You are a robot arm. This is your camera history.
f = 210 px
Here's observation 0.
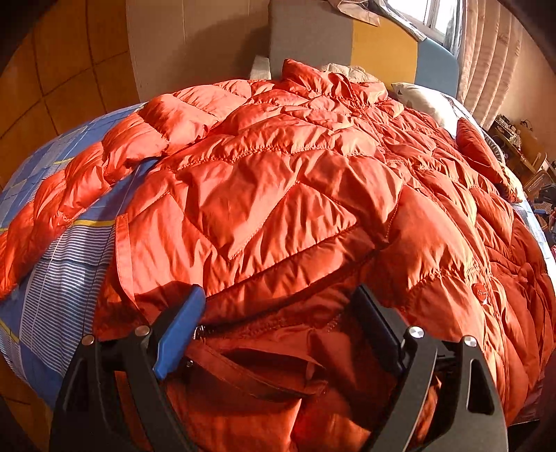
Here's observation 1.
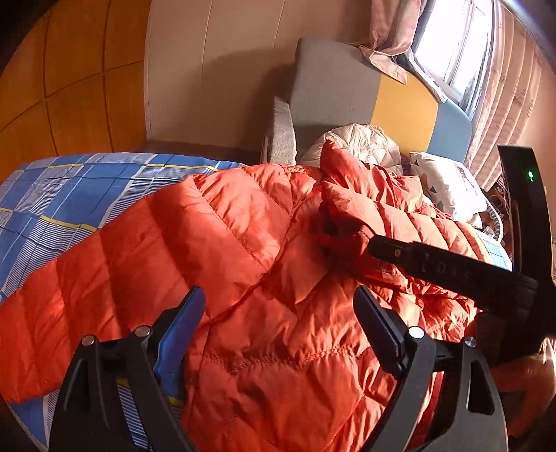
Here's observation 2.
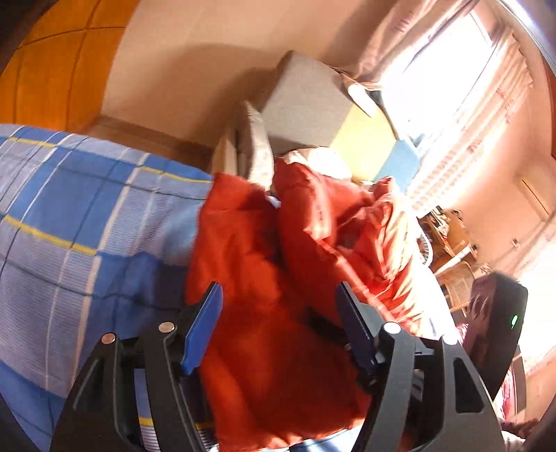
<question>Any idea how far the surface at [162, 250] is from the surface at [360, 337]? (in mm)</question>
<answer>Close to 199 mm.</answer>
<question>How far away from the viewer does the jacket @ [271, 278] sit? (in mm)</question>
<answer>It's roughly 173 mm from the lens.</answer>
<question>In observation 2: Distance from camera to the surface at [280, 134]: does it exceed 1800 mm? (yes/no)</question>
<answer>no</answer>
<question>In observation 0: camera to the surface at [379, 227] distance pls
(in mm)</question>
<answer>Maybe 114 mm.</answer>
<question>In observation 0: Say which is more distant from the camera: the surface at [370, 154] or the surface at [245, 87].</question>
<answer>The surface at [245, 87] lies farther out.</answer>
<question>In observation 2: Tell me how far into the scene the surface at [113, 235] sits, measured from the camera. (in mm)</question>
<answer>174 mm or so.</answer>
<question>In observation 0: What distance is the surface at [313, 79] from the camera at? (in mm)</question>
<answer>299 mm, roughly.</answer>
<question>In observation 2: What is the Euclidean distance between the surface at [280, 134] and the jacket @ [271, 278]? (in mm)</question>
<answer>It's about 838 mm.</answer>
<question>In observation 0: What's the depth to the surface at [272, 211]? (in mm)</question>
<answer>About 127 mm.</answer>
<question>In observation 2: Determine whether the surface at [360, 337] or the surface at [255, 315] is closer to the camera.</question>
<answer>The surface at [360, 337] is nearer.</answer>
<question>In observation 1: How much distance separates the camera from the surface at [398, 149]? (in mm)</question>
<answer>I'd estimate 761 mm.</answer>
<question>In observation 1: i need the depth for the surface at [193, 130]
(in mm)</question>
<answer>Approximately 1193 mm.</answer>
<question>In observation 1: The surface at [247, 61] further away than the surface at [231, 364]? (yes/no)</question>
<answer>yes</answer>
